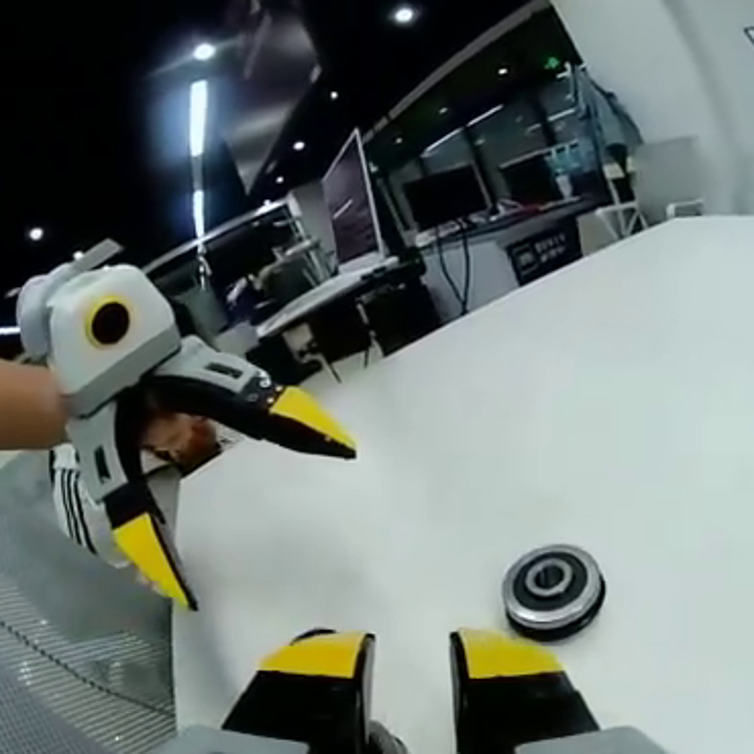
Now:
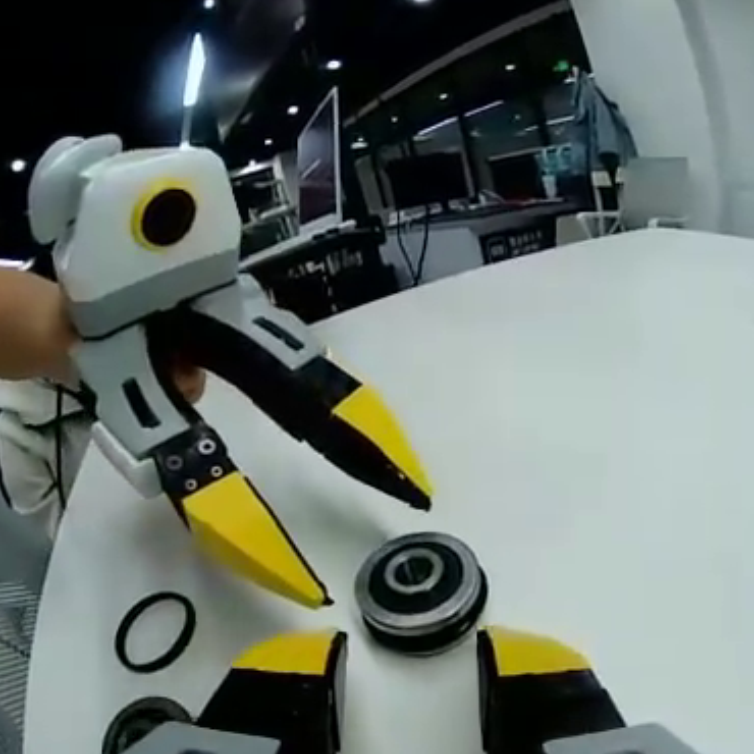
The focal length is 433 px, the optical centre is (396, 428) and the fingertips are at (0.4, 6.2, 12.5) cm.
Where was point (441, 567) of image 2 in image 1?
[570, 573]
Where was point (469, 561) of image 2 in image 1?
[592, 567]
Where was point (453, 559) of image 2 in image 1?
[579, 566]
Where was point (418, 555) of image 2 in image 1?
[551, 564]
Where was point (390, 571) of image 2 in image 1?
[530, 578]
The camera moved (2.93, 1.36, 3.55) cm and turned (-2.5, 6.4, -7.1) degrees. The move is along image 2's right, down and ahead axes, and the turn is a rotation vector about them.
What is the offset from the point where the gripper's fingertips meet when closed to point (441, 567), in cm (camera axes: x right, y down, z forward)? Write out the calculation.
Same point in image 1: (570, 573)
Lens distortion: too large to triangulate
Depth by eye ≈ 13.3 cm
Right of the camera = (x - centre x) · depth / focal length = (441 - 396) · 13.3 / 433 = 1.4 cm
Down from the camera = (y - centre y) · depth / focal length = (567 - 428) · 13.3 / 433 = 4.3 cm
From the fingertips = (right, down, depth) - fingertips = (1.4, 4.3, 13.3) - (0.4, 6.2, 12.5) = (1.0, -1.9, 0.8) cm
Would closing now pinch that exact spot? maybe
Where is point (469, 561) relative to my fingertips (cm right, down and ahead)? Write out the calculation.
Same point in image 1: (592, 567)
Lens distortion: too large to triangulate
Depth by eye ≈ 13.5 cm
Right of the camera ≈ 2.4 cm
Down from the camera ≈ 4.3 cm
From the fingertips = (right, down, depth) - fingertips = (2.4, 4.3, 13.5) - (0.4, 6.2, 12.5) = (2.0, -1.9, 1.0) cm
Would closing now pinch that exact spot? no
